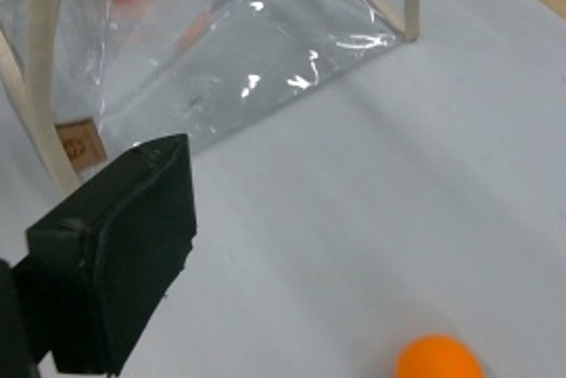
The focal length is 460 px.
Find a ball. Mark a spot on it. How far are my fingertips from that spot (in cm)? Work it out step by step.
Where the fingertips would meet: at (379, 155), depth ≈ 11.2 cm
Ball: at (437, 358), depth ≈ 19.0 cm
Forward = object depth - fingertip depth = 19.0 - 11.2 = 7.8 cm
Right of the fingertips ≈ 3.0 cm
Down from the fingertips ≈ 9.0 cm
Distance = sqrt(forward^2 + right^2 + down^2) = sqrt(7.8^2 + 3.0^2 + 9.0^2) = 12.3 cm
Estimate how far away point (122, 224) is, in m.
0.065
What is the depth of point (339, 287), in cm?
23.8
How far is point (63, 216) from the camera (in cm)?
6.2
